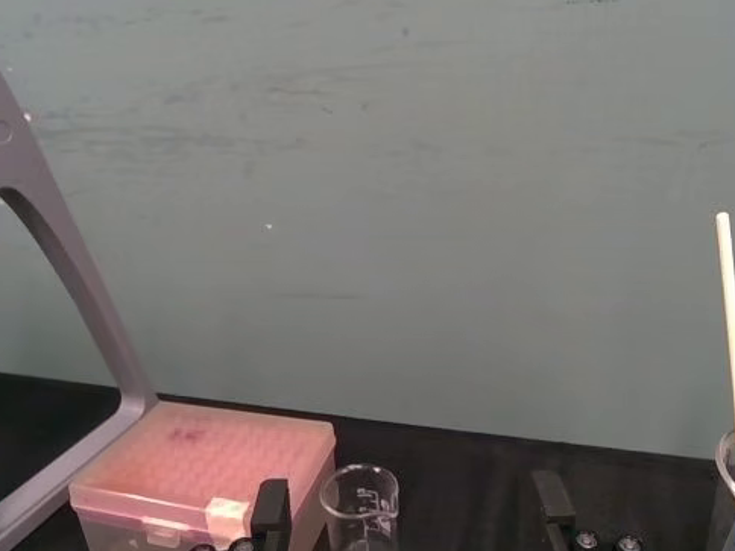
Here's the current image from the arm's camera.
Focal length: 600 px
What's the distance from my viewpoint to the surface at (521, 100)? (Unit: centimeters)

I'd estimate 58.8 centimeters.

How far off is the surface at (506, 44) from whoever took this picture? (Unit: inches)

The camera is 22.6 inches from the surface at (506, 44).

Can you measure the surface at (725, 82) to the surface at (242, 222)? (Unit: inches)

Estimated: 20.5 inches.

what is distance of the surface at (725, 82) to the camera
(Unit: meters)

It's roughly 0.531 meters from the lens.

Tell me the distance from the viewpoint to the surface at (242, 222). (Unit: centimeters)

The depth is 72.5 centimeters.

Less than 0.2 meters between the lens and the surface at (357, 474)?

No.

